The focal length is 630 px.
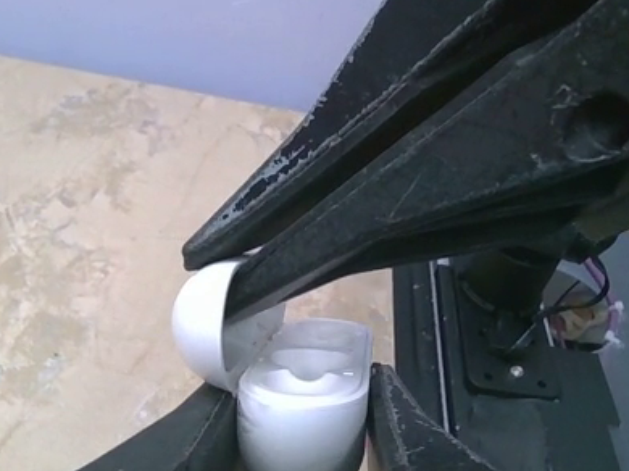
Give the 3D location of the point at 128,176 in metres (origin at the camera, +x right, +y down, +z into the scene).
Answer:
(-0.161, -0.050, 0.555)

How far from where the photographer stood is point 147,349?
1.387ft

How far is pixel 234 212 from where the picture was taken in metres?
0.113

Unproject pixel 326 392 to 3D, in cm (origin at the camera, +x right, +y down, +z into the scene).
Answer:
(0.2, 2.8, 11.0)

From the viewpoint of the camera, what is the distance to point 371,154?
10.1 cm

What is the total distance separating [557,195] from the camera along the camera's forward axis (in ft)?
0.360

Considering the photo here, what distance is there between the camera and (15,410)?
1.228ft

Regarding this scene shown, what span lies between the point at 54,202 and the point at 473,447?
372 mm

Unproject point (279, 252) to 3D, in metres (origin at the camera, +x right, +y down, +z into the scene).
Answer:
(-0.006, 0.003, 0.109)

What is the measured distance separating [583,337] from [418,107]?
0.445 m

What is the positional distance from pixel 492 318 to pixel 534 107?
1.373 feet

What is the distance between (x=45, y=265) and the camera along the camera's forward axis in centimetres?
46.4

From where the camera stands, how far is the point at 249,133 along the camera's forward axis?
639mm

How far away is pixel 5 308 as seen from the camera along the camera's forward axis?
42.9cm

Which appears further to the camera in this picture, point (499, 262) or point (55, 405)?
point (499, 262)

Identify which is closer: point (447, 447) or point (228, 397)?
point (447, 447)

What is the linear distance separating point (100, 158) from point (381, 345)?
301 millimetres

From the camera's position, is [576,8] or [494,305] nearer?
[576,8]

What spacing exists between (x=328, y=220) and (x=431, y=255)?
0.119 feet

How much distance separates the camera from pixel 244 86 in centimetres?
71.4

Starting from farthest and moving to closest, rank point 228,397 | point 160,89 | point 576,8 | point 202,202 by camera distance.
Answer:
1. point 160,89
2. point 202,202
3. point 228,397
4. point 576,8

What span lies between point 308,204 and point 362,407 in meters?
0.038

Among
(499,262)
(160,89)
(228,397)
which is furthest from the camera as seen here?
(160,89)
